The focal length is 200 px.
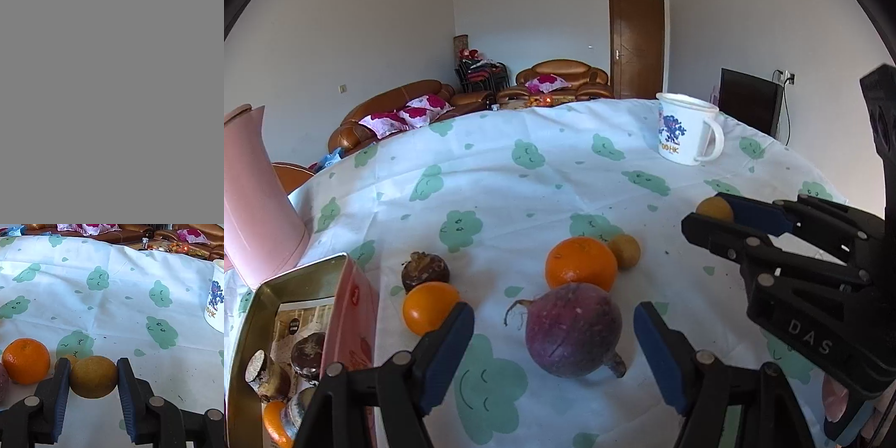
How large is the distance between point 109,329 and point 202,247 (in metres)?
3.136

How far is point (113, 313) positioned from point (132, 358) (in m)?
0.091

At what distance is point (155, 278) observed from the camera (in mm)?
357

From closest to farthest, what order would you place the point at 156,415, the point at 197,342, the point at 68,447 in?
the point at 156,415 → the point at 68,447 → the point at 197,342

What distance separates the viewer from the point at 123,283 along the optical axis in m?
0.362

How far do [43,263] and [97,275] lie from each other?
0.387ft

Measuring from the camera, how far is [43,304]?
11.22 inches

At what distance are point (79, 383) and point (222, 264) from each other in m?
0.297

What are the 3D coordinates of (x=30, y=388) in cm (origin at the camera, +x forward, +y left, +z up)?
(17.1, 7.6, -5.2)

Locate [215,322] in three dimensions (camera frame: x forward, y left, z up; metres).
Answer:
(0.281, -0.166, 0.018)

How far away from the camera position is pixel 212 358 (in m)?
0.232

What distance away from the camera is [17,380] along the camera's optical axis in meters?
0.164

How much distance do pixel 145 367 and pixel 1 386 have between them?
143mm

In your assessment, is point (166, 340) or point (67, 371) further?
point (166, 340)

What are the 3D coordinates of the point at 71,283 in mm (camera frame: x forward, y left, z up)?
(338, 73, 93)

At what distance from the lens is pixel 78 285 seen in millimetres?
336

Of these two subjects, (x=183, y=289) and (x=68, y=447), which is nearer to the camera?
(x=68, y=447)

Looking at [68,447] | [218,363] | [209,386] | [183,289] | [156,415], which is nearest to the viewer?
[156,415]

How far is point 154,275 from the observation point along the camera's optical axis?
0.358 metres

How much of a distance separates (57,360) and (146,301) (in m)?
0.197

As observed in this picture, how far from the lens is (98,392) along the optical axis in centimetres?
10.9

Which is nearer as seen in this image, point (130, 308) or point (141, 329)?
point (141, 329)

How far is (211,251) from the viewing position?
2.617m
